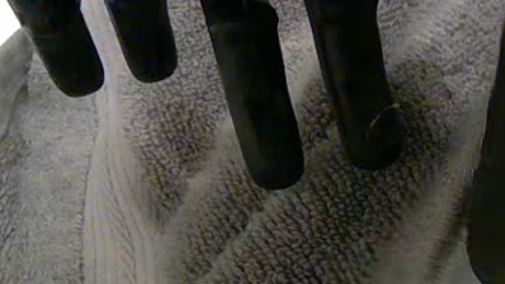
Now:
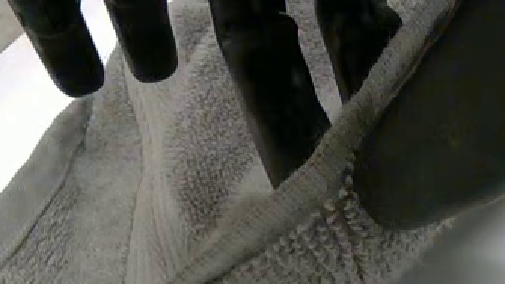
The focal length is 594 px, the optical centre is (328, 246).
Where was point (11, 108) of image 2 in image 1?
out of view
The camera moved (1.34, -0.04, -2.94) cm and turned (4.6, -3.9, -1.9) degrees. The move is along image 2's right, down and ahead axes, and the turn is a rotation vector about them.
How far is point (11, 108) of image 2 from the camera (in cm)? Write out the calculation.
In image 1: out of view, so can't triangulate
Depth by eye ≈ 50.4 cm
